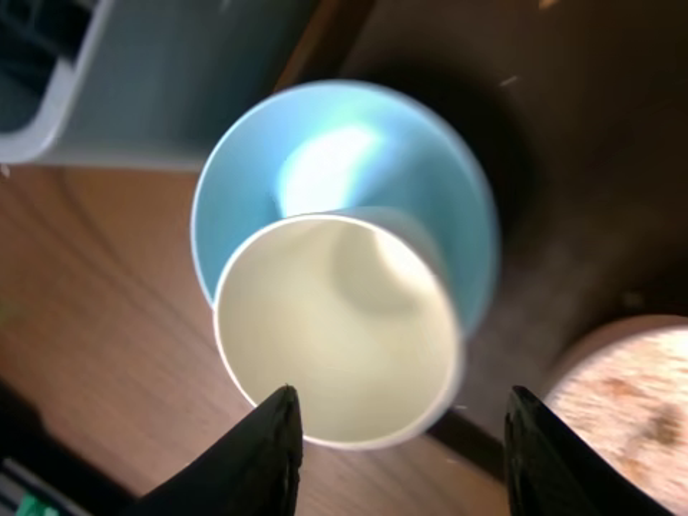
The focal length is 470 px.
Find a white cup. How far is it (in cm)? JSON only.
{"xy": [377, 303], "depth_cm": 21.6}
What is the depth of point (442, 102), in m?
0.20
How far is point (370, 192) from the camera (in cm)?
21.5
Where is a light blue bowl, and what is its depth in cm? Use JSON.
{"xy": [338, 145], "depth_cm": 20.8}
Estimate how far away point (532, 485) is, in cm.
7.8
